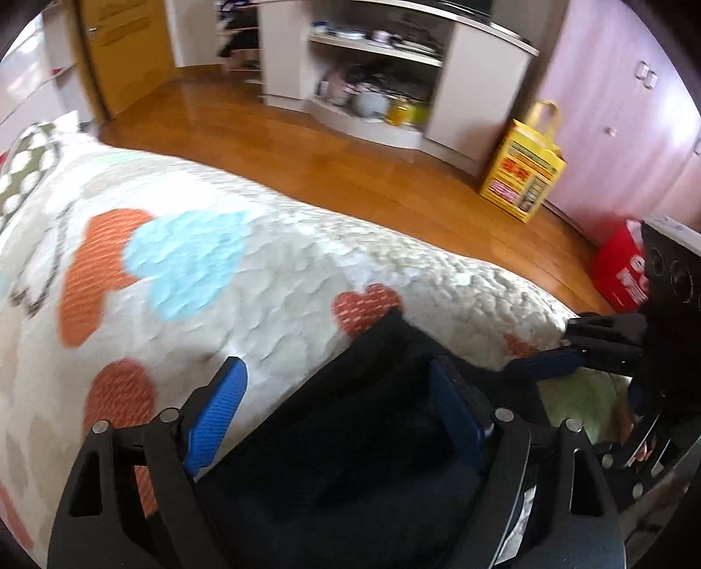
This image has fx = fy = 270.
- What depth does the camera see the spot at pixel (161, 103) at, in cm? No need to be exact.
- approximately 140 centimeters
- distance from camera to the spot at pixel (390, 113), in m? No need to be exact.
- approximately 0.96 meters
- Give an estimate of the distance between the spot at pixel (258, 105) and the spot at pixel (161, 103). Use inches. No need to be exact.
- approximately 39 inches
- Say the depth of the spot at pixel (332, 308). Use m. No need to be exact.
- approximately 0.15 meters
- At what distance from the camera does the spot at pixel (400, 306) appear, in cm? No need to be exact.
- approximately 16 centimeters
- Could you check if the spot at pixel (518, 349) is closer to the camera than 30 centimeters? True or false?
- true
